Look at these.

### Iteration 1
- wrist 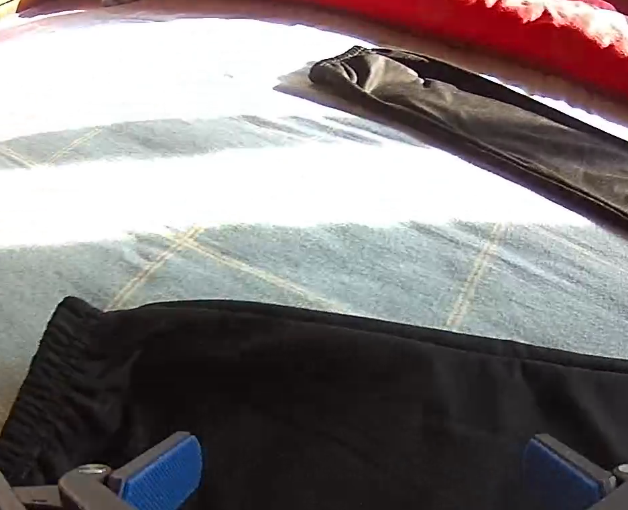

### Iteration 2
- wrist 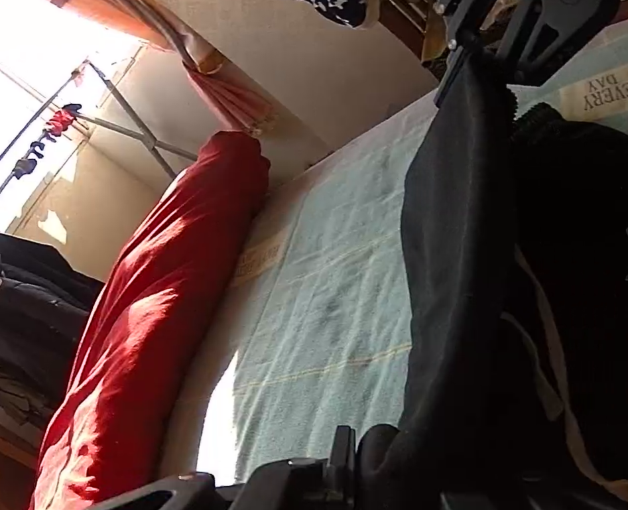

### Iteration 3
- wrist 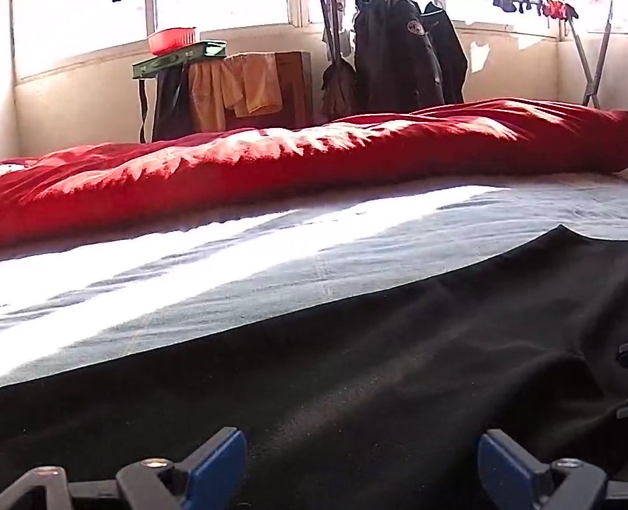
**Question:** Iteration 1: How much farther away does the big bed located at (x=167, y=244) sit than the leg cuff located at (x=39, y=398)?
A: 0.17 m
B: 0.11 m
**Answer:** B

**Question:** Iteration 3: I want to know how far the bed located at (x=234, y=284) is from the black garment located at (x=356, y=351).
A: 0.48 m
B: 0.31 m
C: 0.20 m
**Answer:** C

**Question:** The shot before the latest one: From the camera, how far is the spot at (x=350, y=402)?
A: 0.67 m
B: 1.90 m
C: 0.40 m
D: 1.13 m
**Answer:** C

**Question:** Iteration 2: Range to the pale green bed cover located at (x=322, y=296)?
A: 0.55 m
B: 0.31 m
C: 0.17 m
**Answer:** A

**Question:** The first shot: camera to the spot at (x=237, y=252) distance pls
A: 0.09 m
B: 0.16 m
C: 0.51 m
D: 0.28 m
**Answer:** D

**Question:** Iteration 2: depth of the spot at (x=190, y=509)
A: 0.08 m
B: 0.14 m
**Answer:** A

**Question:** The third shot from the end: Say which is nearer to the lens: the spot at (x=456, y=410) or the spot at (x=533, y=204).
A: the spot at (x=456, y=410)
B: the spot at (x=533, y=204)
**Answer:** A

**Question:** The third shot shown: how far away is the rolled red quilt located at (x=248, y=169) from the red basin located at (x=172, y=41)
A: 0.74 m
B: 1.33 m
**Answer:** B

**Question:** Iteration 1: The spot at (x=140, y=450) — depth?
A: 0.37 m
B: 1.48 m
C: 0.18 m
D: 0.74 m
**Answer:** C

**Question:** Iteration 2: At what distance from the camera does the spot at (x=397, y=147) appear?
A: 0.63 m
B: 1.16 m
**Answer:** A

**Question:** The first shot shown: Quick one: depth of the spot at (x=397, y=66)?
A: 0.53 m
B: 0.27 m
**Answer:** A

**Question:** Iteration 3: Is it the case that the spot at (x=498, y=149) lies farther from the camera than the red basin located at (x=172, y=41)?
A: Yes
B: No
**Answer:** B

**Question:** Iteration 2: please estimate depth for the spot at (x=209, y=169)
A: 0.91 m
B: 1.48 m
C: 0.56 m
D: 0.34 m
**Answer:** A

